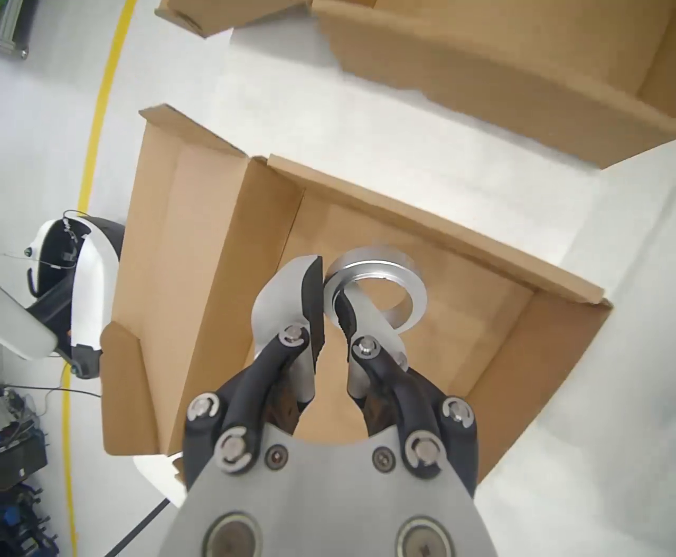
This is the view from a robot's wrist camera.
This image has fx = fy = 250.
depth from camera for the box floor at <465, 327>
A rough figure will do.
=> 20 cm.
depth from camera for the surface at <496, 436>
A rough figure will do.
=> 15 cm.
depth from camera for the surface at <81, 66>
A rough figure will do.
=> 122 cm.
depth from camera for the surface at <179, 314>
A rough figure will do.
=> 25 cm.
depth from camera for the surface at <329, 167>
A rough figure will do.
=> 22 cm.
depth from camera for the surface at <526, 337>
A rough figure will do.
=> 17 cm.
